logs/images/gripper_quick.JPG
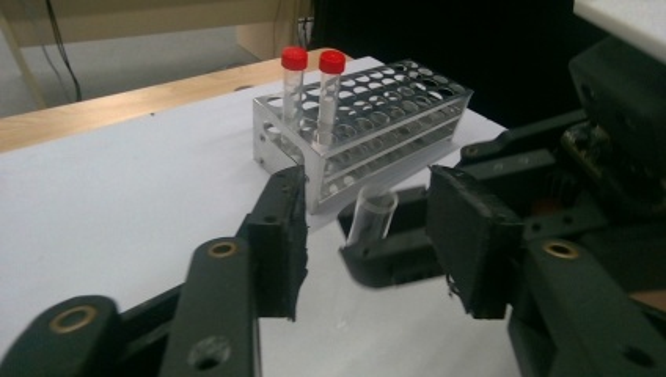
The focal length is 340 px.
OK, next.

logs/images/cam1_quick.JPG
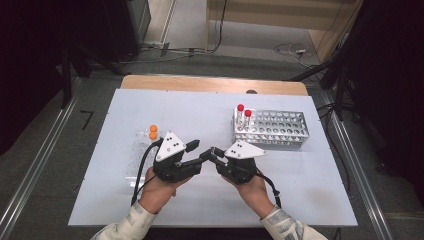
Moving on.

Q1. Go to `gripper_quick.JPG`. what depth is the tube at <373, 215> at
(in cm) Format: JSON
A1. {"result_cm": 13.7}

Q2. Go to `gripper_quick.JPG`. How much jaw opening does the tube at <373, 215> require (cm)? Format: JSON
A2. {"result_cm": 1.5}

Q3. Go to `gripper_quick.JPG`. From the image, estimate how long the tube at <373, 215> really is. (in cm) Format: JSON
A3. {"result_cm": 2.4}

